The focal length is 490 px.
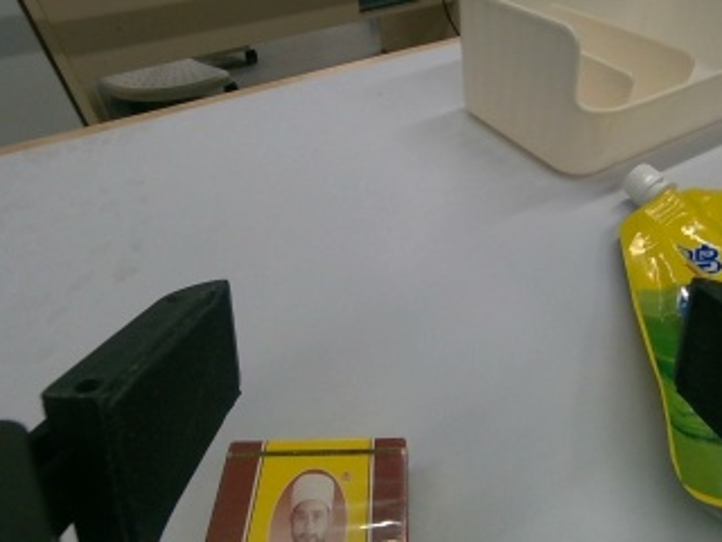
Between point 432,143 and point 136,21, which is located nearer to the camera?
point 432,143

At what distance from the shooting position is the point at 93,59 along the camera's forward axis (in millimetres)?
1244

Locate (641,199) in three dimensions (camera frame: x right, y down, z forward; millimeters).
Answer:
(157, -40, 260)

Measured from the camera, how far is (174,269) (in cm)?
26.9

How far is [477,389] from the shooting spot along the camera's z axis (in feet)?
0.651

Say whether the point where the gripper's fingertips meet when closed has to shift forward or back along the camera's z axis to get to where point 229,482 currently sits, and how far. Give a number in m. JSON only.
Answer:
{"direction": "forward", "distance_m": 0.045}

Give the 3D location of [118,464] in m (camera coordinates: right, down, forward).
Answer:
(-0.029, 0.023, 0.062)

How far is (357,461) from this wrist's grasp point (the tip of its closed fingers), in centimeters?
7.3

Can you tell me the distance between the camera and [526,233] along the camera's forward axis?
265mm

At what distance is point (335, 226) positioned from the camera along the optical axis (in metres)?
0.284

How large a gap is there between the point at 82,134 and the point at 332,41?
2.030 metres

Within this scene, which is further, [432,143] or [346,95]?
[346,95]

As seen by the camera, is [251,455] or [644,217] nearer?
[251,455]

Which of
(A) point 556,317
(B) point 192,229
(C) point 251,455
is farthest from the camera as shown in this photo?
(B) point 192,229

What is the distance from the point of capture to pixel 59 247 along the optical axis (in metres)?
0.293

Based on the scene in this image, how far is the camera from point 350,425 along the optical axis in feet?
0.634

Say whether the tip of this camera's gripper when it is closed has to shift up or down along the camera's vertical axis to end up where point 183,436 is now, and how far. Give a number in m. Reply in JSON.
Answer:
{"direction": "down", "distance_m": 0.018}

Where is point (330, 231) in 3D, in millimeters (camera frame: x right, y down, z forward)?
(-17, -22, 282)

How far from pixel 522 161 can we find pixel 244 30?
4.130 ft

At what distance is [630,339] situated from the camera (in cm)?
20.7

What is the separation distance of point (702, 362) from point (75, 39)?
1451 millimetres

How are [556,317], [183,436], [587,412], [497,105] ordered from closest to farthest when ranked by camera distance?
[183,436]
[587,412]
[556,317]
[497,105]

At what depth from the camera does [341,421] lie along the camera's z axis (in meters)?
0.195

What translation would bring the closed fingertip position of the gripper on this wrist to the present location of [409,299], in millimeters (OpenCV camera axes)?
(5, 6, 126)

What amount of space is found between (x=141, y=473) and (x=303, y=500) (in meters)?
0.096

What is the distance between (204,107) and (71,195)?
13.1 cm

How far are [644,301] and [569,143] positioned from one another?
0.118 metres
